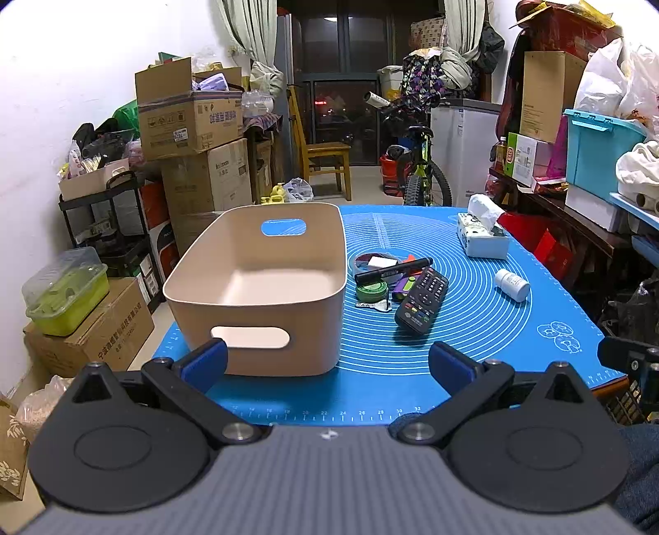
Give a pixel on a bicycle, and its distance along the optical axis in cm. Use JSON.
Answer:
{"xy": [416, 165], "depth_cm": 129.7}

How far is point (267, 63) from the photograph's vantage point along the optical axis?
5.876 feet

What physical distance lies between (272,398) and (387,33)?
3.66m

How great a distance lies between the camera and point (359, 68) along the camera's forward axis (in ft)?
9.36

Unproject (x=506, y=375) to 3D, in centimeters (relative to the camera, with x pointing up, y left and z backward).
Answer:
(-3.2, -5.3, -7.8)

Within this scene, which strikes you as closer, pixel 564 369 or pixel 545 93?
pixel 564 369

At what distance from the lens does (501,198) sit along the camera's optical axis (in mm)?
1375

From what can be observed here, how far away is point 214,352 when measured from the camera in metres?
0.12

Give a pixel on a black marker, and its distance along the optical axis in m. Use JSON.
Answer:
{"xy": [393, 270], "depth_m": 0.493}

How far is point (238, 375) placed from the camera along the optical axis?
0.34 m

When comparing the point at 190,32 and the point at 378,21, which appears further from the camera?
the point at 378,21

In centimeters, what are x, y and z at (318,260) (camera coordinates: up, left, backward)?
(1.5, 2.1, -55.9)

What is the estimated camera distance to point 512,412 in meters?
0.06

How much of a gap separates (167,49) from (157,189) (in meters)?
1.30

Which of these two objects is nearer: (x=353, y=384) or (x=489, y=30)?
(x=353, y=384)

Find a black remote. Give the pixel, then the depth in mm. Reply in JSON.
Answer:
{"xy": [422, 303], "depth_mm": 424}

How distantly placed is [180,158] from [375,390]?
1.15 m

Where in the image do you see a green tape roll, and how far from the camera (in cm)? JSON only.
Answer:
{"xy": [372, 291], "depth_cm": 46.8}

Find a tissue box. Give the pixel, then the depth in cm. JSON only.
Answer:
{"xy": [482, 237], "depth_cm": 56.2}

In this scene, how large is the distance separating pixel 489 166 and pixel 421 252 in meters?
1.34

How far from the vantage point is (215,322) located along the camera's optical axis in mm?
286

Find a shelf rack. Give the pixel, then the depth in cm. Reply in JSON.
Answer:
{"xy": [103, 214], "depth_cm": 108.2}

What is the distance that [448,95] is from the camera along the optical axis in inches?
75.70
